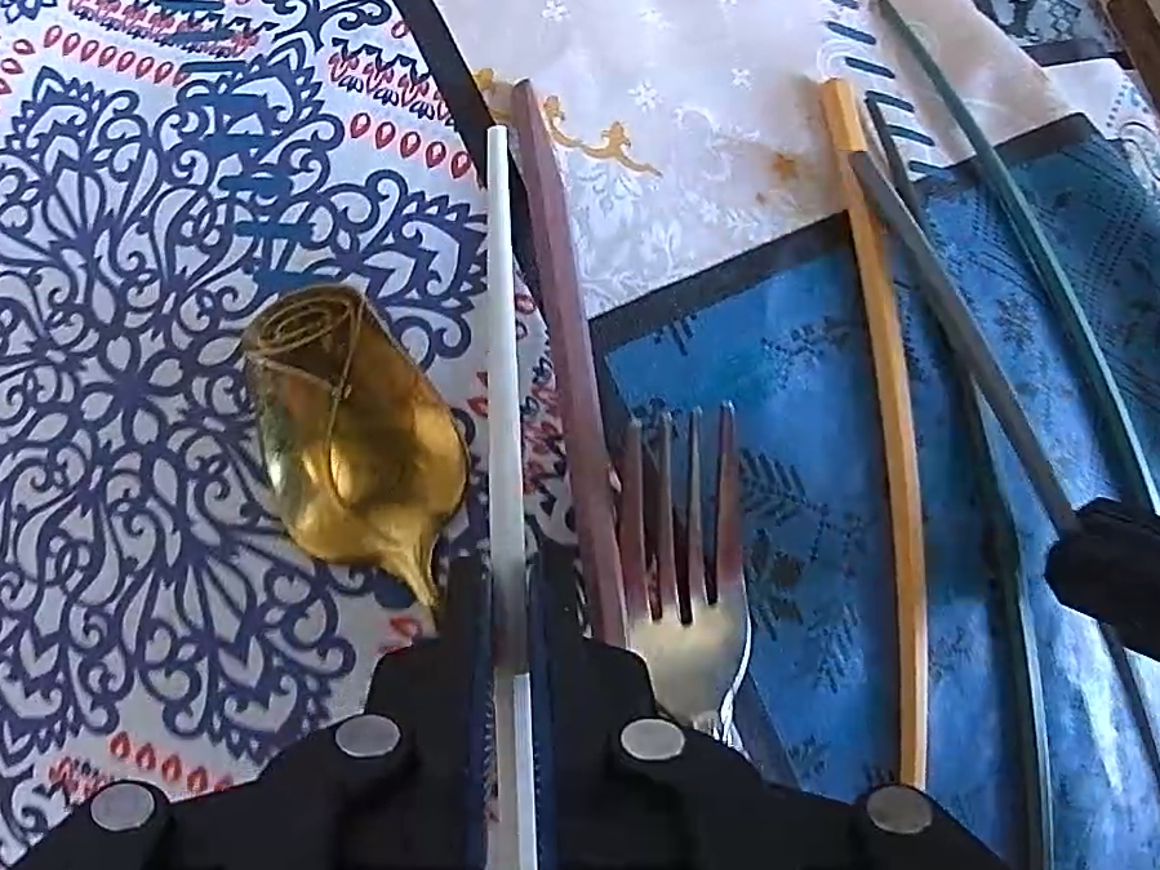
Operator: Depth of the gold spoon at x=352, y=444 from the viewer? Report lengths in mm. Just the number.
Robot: 123
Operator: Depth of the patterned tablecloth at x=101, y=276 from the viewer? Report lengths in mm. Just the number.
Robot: 133
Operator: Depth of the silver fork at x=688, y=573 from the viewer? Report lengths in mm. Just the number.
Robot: 140
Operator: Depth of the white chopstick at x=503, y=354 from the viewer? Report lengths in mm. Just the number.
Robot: 128
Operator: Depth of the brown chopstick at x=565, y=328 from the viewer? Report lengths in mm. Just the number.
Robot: 143
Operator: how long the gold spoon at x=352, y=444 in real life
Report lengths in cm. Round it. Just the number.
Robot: 5
